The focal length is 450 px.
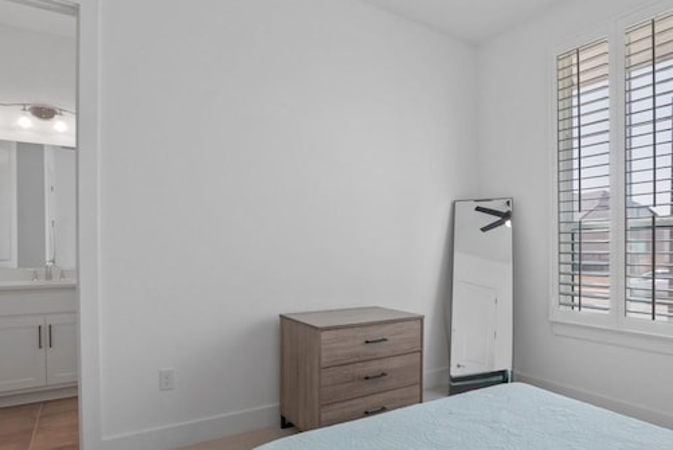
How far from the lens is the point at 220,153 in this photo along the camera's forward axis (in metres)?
2.64

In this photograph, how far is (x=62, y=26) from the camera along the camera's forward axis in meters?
3.59

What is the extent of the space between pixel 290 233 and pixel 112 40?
1.46 metres

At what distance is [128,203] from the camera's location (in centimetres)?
236

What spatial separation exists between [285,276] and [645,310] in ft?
7.27

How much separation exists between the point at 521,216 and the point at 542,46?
1283 mm

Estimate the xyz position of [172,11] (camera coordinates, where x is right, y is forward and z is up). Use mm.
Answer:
(-921, 2504, 1196)

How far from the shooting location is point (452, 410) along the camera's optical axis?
157 cm

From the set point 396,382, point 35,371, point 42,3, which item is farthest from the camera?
point 35,371

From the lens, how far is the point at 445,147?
12.3 ft

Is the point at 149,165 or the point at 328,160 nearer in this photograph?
the point at 149,165

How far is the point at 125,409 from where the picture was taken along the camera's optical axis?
2.32m

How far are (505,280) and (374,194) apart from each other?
4.04ft

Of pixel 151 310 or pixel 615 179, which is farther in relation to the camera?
pixel 615 179

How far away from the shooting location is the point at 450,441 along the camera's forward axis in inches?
52.2

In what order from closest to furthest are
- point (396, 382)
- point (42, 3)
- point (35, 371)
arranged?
1. point (42, 3)
2. point (396, 382)
3. point (35, 371)

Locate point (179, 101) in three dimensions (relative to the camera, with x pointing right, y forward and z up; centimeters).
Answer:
(-89, 251, 70)

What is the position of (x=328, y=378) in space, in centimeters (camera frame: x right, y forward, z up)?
(-5, 244, -84)

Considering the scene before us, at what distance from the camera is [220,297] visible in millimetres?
2631

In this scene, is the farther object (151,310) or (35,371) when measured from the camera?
(35,371)

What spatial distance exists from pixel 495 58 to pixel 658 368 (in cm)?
257

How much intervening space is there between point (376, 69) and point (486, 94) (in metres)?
1.12

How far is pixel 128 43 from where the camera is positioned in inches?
93.3
